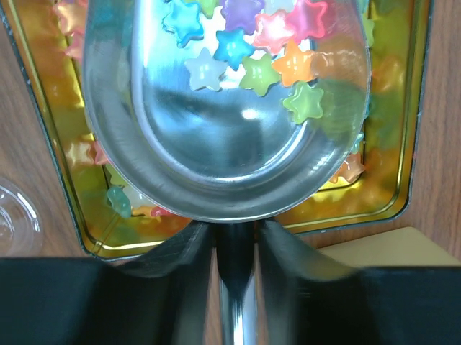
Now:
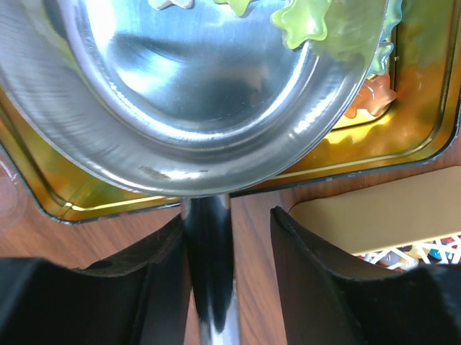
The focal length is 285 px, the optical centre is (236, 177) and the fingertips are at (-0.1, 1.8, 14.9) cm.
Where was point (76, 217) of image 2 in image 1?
[107, 255]
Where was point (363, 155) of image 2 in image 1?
[341, 212]
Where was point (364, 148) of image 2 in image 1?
[342, 206]
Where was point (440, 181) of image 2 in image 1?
[398, 238]
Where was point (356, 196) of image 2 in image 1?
[335, 249]
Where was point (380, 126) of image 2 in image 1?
[353, 189]
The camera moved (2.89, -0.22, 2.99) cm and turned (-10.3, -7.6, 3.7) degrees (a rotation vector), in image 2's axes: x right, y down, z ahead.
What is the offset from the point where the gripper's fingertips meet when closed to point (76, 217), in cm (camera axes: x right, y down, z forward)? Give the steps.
Same point in image 1: (107, 255)
Lens distortion: small
Without the rotation = (107, 255) rotated by (10.3, 7.6, -3.7) degrees = (157, 206)
Parallax in x = 157 − 76 = 81 px
Pixels from centre = 157 − 236 = -79 px
Depth = (focal length × move right − pixels from centre × move ahead) / parallax = (285 × 2.89 − (-79) × 2.99) / 81 = (823.65 − (-236.21)) / 81 = 1059.86 / 81 = 13.1 cm
Right of the camera = (x − centre x) × depth / focal length = (76 − 236) × 13.1 / 285 = -7.4 cm
Down from the camera = (y − centre y) × depth / focal length = (217 − 177) × 13.1 / 285 = 1.8 cm
From the fingertips = (right, down, depth) − fingertips = (-7.4, 1.8, 13.1) − (-0.1, 1.8, 14.9) = (-7.3, 0.0, -1.8) cm
Would the fingertips close on that exact spot? no
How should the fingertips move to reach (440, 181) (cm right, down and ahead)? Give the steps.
Same point in image 1: (398, 238)
Lens distortion: small
Without the rotation = (398, 238) rotated by (10.3, 7.6, -3.7) degrees = (451, 176)
Parallax in x = 451 − 440 = 11 px
Pixels from centre = 451 − 236 = 215 px
Depth = (focal length × move right − pixels from centre × move ahead) / parallax = (285 × 2.89 − 215 × 2.99) / 11 = (823.65 − 642.85) / 11 = 180.8 / 11 = 16.4 cm
Right of the camera ≈ 11.9 cm
Down from the camera ≈ 0.3 cm
From the fingertips = (right, down, depth) − fingertips = (11.9, 0.3, 16.4) − (-0.1, 1.8, 14.9) = (12.0, -1.5, 1.5) cm
Would the fingertips close on that exact spot? no
